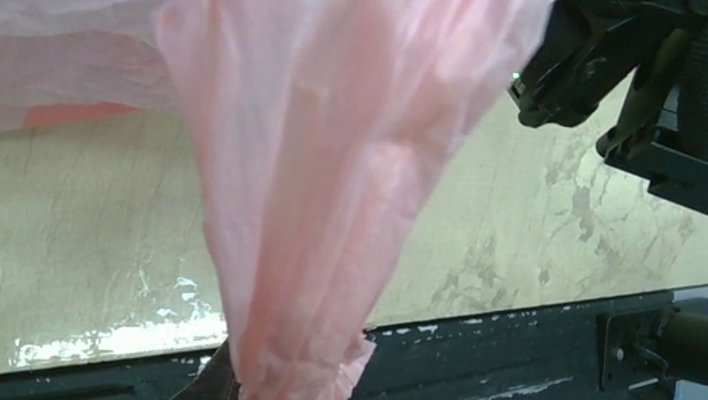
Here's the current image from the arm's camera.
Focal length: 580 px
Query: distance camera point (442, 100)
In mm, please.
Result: Around 79 mm.
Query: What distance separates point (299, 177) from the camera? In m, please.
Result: 0.078 m or so.
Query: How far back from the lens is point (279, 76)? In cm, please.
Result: It's 7.9 cm away.
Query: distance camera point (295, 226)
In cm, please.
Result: 7.7 cm from the camera.
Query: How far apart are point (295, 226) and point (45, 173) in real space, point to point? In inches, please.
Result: That's roughly 8.9 in.
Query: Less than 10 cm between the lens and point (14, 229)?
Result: No.
